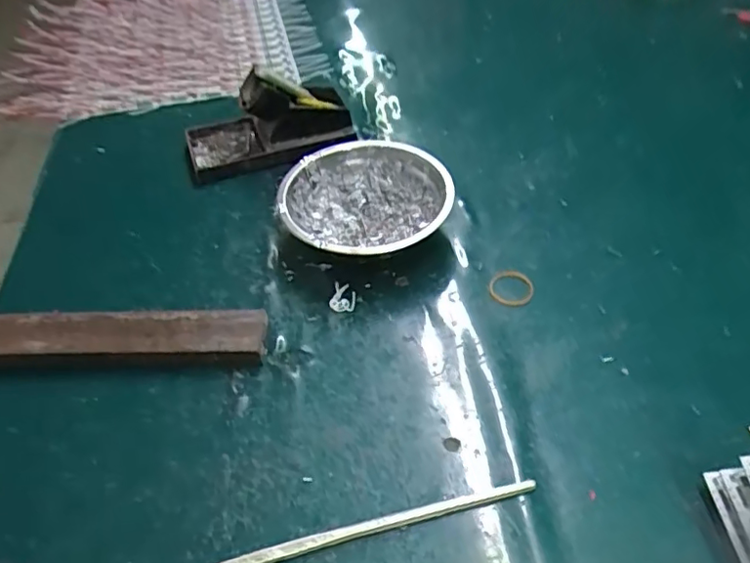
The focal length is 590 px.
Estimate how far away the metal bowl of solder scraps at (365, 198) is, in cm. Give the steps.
Opposite edges: (276, 198), (455, 198)
Physical size ≈ 13.9 cm
Size in pixels = 455 − 276 = 179 px
Distance from the camera = focal length × physical size ÷ size in pixels = 590 × 13.9 ÷ 179 = 45.8 cm
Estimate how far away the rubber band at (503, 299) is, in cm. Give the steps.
Opposite edges: (488, 288), (534, 288)
Physical size ≈ 3.3 cm
Size in pixels = 534 − 488 = 46 px
Distance from the camera = focal length × physical size ÷ size in pixels = 590 × 3.3 ÷ 46 = 42.3 cm
